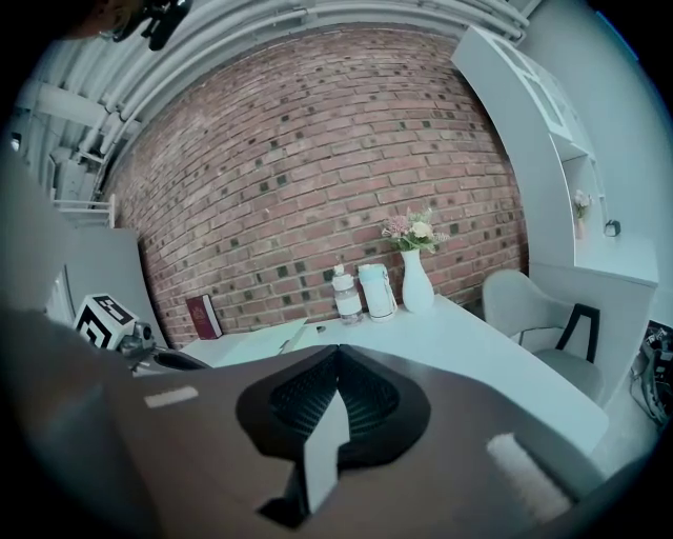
(1) If you measured straight from point 390,314 to point 363,342 with a ruler, what would you get?
Solution: 128 millimeters
(2) Please report the distance between the lens and point 291,313.
Solution: 629 millimeters
(3) How do point 312,387 and point 407,264 compare, which is closer to the camera?
Solution: Point 312,387
(4) How far do you reckon point 310,326 is from point 312,387?
Solution: 538 millimeters
(5) Between point 291,313 and point 407,264, what's the distance?
Solution: 481 millimeters
